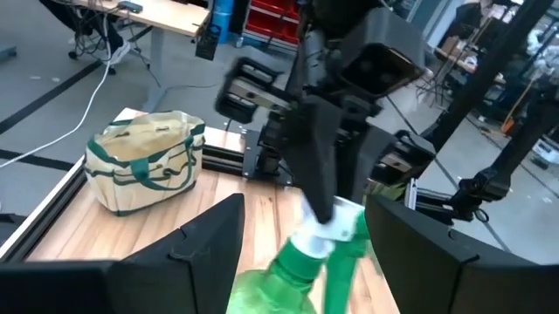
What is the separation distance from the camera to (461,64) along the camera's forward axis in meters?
4.746

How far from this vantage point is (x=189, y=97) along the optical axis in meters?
2.664

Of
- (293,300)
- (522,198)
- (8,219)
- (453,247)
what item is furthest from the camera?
(522,198)

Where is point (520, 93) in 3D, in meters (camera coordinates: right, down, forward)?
(3.587, -0.996, 4.210)

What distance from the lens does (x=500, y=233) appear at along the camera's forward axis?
2424 millimetres

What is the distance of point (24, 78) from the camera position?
83.82 inches

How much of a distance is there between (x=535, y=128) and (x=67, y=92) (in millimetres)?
2741

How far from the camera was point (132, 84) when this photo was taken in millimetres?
2513

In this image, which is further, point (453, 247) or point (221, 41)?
point (221, 41)

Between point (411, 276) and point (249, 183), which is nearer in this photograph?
point (411, 276)

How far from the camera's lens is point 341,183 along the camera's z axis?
19.9 cm

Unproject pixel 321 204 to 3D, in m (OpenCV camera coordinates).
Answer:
(0.024, 0.027, 0.172)

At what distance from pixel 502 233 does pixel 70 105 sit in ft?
11.934

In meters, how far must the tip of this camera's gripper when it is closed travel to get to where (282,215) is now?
0.543

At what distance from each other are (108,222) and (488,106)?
5.546 m

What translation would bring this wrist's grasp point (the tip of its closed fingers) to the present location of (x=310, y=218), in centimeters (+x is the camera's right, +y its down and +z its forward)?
(0.8, 1.9, 7.3)

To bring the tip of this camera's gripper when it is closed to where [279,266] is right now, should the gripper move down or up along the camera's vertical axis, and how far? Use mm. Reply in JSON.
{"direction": "down", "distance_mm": 55}

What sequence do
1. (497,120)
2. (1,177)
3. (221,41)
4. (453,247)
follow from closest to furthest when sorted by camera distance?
(453,247)
(1,177)
(221,41)
(497,120)

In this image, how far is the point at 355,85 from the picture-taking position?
214mm

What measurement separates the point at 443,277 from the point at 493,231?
3.022 meters

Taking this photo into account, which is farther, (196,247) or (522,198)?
(522,198)

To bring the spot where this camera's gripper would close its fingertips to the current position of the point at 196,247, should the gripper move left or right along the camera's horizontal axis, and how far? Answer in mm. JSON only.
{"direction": "left", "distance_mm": 30}

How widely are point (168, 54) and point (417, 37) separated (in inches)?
140.48

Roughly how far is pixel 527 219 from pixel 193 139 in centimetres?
347.4

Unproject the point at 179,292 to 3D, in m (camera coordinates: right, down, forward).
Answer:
(-0.020, 0.026, 0.055)

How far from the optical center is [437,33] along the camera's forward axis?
4911mm

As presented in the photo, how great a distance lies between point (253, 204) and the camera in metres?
0.641
